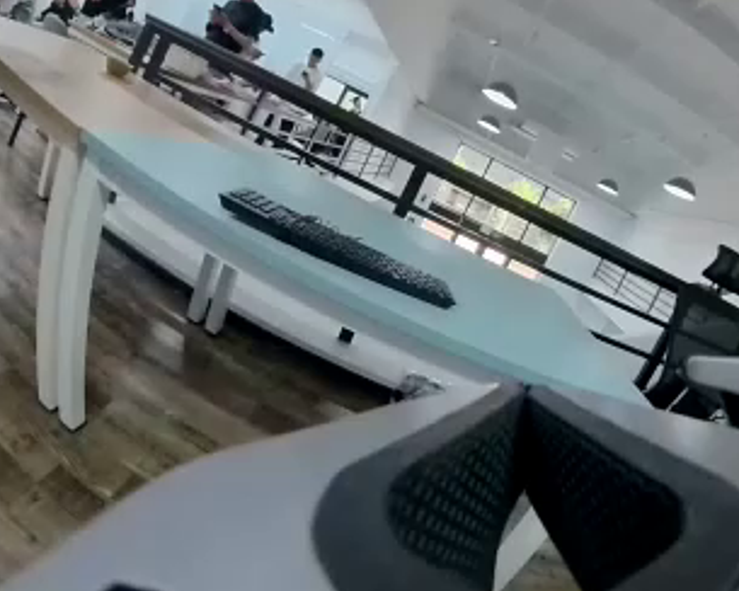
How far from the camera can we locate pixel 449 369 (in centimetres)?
62.7

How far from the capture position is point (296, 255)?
0.643m

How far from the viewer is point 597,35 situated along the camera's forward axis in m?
3.306

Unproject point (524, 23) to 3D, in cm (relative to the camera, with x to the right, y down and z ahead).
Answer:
(196.9, -395.5, 401.1)

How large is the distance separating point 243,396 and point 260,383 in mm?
106

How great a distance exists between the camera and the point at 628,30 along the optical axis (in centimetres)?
282.8

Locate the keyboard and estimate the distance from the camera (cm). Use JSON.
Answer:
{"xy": [335, 248], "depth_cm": 67.1}

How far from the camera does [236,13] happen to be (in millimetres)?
2819

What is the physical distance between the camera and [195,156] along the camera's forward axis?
0.886m

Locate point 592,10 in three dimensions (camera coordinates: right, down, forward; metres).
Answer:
(2.429, -3.436, 2.939)

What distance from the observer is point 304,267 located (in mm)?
619

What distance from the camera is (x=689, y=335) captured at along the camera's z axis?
1246 mm

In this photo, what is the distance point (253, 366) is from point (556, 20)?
5.220m

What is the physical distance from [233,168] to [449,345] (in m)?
0.723

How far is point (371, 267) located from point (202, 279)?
3.807ft
